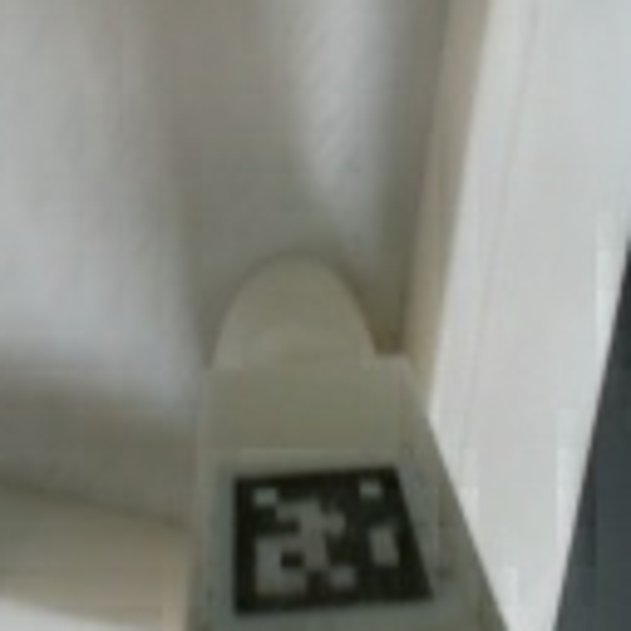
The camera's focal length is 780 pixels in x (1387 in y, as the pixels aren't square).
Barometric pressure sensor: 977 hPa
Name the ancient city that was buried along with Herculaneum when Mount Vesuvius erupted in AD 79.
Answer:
The city was Pompeii.
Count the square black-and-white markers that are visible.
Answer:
one
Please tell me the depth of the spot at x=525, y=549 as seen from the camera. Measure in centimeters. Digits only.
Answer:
13.1
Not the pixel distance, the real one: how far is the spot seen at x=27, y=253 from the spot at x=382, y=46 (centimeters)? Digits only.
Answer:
6.9
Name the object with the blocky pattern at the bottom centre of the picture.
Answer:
a fiducial marker
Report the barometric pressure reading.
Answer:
977 hPa
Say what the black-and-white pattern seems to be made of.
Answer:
It seems to be printed on paper or a sticker.
